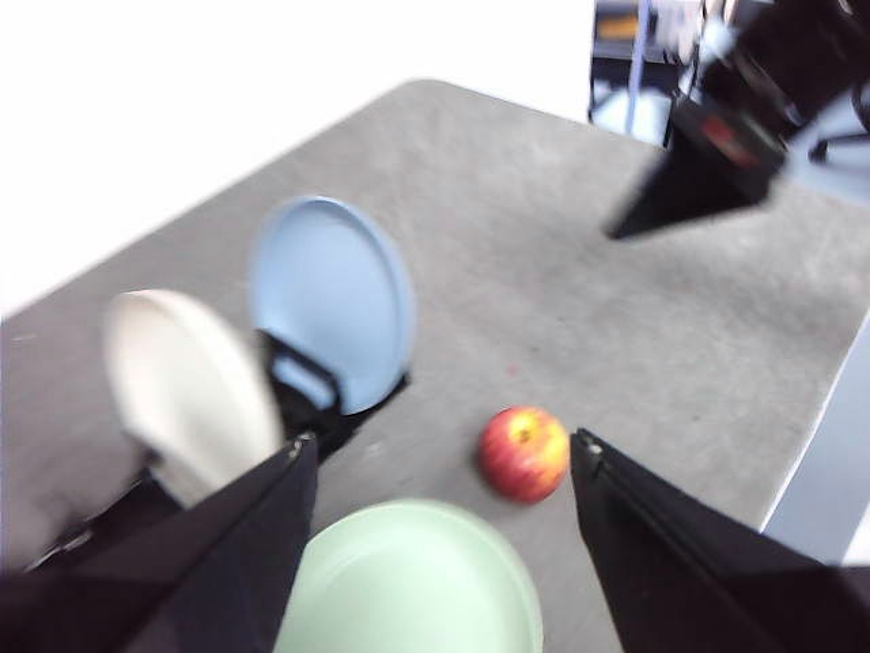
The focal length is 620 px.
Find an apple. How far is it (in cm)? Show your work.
Position in the image: (524, 455)
Opposite edges: (524, 407), (524, 501)
Size in the image = 501 - 407 = 94 px
Physical size: about 7.5 cm
Depth = focal length * physical size / size in the image = 620 * 7.5 / 94 = 49.5 cm
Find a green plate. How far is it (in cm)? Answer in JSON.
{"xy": [405, 577], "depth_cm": 48.0}
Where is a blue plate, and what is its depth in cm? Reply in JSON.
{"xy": [331, 293], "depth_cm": 57.0}
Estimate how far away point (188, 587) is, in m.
0.07
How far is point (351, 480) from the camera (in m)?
0.55
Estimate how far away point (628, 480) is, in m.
0.10
